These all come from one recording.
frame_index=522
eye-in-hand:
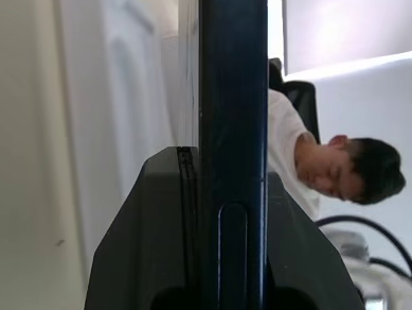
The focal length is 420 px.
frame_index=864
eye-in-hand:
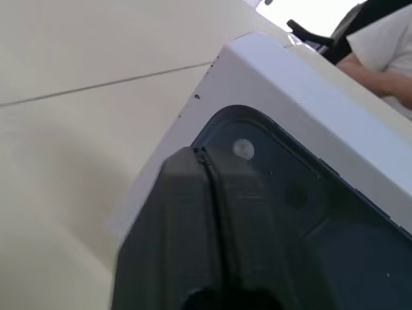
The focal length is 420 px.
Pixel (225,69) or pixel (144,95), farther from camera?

pixel (144,95)

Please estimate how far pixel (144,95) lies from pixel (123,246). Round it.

0.24 m

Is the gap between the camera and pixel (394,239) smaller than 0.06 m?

no

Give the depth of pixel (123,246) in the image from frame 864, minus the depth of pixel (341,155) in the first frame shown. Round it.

-0.96 m

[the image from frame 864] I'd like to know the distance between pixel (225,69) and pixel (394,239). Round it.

0.06 m

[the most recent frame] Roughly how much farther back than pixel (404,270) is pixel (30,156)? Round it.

0.09 m

